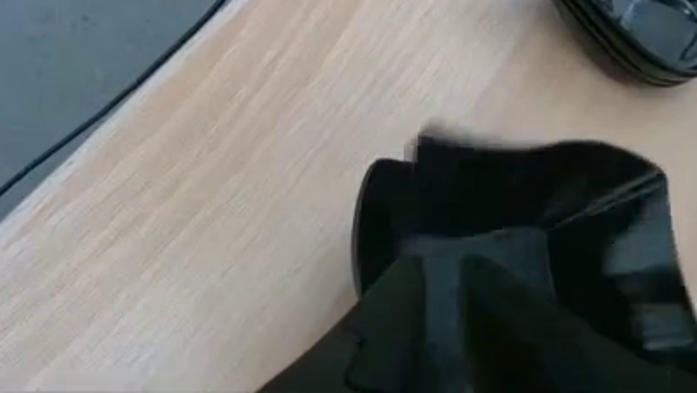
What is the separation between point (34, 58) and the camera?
3.722 feet

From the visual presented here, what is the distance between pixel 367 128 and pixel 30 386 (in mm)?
117

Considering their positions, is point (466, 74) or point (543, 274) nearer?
point (543, 274)

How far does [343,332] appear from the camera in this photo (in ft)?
0.241

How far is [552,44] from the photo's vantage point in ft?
0.688

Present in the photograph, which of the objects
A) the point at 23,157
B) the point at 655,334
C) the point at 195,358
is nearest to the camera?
the point at 655,334

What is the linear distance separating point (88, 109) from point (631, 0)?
43.73 inches

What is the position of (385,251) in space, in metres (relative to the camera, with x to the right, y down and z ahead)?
(0.009, 0.013, 0.134)

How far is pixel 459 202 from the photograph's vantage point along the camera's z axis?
0.469 ft

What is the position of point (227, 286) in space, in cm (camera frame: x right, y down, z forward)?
(-3.4, 2.6, 16.6)

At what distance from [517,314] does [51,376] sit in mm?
127

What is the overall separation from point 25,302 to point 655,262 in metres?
0.165

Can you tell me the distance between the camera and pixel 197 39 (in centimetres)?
18.3

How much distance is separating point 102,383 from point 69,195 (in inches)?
2.03

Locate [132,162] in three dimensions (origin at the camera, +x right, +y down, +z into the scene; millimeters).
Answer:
(-62, -10, 169)

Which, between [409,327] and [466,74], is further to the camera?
[466,74]

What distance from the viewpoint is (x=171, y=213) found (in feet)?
0.550

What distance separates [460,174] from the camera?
0.145 metres

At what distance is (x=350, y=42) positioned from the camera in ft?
0.636

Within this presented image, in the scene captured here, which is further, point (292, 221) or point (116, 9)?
point (116, 9)

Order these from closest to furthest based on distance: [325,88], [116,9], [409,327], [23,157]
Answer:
[409,327] → [325,88] → [23,157] → [116,9]

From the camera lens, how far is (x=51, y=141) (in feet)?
3.604

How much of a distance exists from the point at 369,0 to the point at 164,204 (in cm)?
9.9
